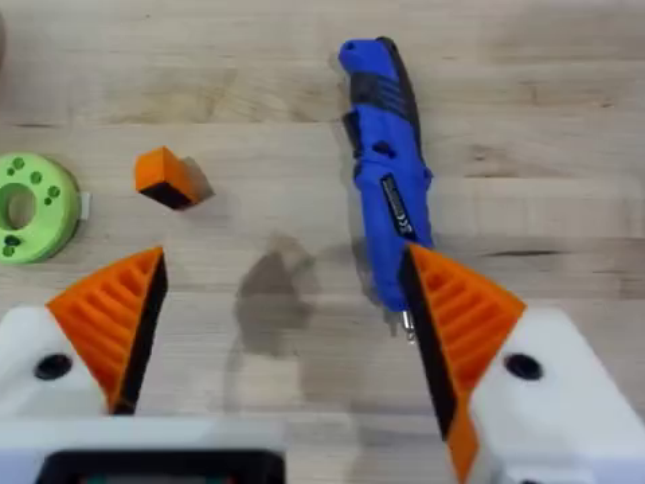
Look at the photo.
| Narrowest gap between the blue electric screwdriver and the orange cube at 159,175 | 4.7 inches |
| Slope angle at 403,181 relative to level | 12° |
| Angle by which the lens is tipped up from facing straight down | 5° |
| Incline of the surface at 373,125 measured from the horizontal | 18° |
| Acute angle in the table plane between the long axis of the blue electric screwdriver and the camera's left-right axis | 80° |
